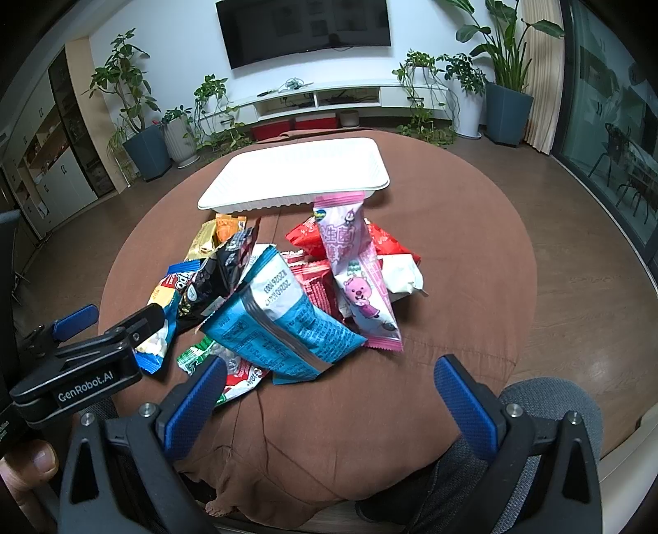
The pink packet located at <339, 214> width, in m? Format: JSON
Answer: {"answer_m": 0.032}
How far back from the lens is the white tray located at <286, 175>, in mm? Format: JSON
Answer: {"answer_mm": 379}
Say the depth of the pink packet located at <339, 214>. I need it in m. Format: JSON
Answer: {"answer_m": 0.156}
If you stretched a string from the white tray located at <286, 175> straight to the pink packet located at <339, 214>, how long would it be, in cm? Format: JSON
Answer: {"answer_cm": 27.1}
